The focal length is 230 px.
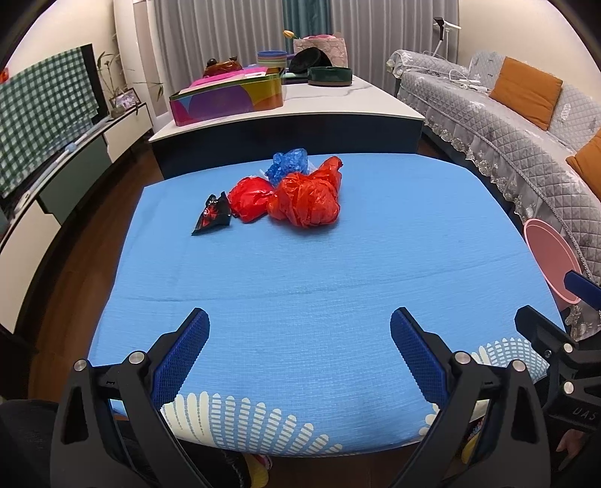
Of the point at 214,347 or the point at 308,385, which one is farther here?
the point at 214,347

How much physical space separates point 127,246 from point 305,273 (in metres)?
0.319

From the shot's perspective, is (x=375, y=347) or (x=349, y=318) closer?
(x=375, y=347)

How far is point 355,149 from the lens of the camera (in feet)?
1.423

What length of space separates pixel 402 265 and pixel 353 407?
0.174 m

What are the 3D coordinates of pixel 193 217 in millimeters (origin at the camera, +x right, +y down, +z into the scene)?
(-176, -46, 348)

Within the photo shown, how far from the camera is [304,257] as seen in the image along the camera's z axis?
28.4 cm

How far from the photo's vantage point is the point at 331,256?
281mm

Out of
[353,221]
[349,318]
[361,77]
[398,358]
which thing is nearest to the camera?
[398,358]

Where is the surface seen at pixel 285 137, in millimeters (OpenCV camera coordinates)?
(-29, -208, 414)

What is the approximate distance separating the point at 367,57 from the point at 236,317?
2334mm

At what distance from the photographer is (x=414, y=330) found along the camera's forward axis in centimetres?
8.4

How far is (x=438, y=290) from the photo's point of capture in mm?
237

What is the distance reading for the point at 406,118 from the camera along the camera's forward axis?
377 millimetres

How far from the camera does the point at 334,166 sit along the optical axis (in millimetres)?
323

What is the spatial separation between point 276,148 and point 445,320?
409mm

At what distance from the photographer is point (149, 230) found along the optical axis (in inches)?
13.25

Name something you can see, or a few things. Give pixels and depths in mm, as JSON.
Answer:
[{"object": "big crumpled red plastic bag", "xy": [306, 201], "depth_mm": 275}, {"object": "blue-covered table", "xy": [301, 285], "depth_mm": 258}, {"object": "blue plastic bag", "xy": [287, 165], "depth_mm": 328}, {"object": "white-topped counter", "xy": [338, 101], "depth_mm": 431}, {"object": "colourful box", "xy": [229, 98], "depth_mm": 374}, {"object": "smaller red bag", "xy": [249, 197], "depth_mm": 326}]
